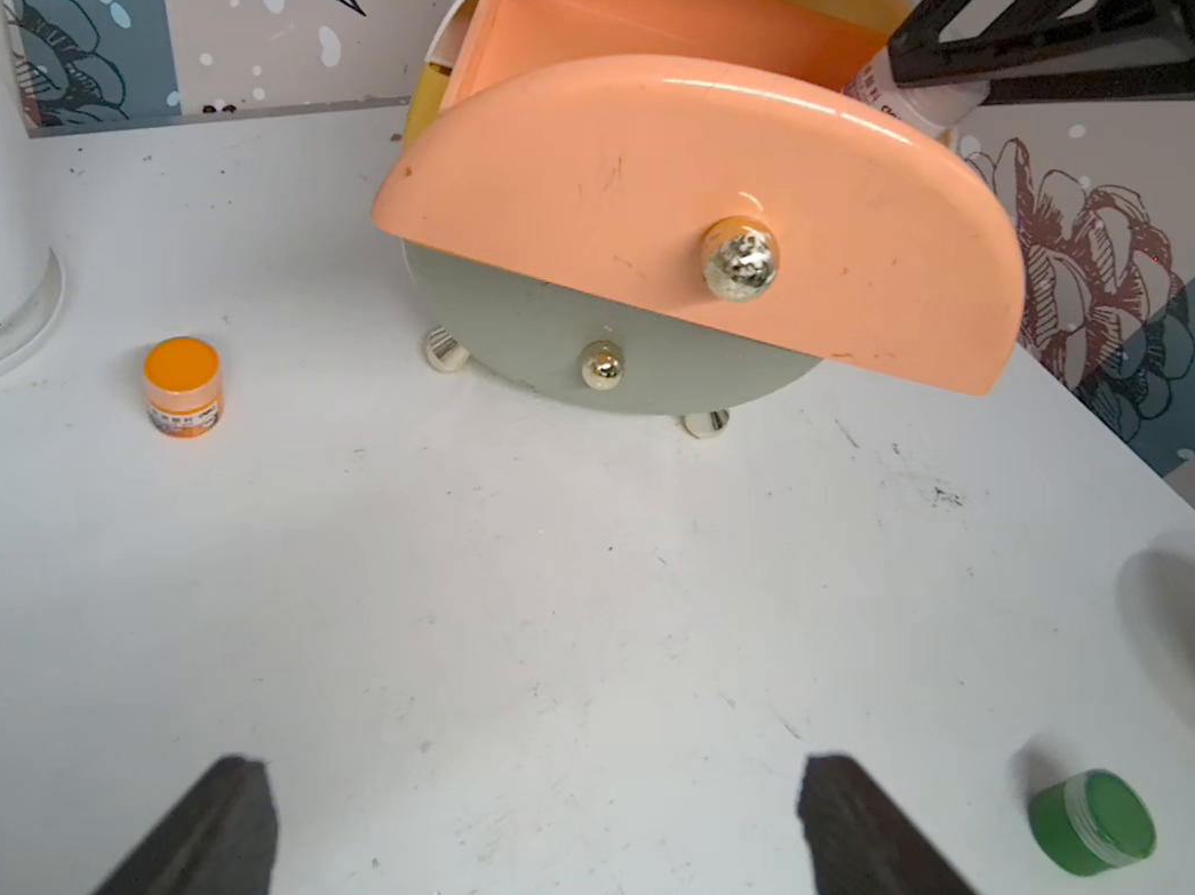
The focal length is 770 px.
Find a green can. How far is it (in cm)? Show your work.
Location: (1091, 823)
Edges: (1039, 847), (1143, 803)
Size in the image = sqrt((1143 - 1039)^2 + (847 - 803)^2) = 113 px
Real size ≈ 4.7 cm
Distance from the camera = focal length * real size / size in the image = 770 * 4.7 / 113 = 32.0 cm
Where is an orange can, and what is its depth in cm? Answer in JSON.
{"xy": [182, 382], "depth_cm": 35.2}
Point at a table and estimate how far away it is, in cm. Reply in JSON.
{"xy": [525, 573], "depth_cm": 37.2}
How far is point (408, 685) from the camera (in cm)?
32.5
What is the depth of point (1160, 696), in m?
0.42
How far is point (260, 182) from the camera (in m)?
0.50
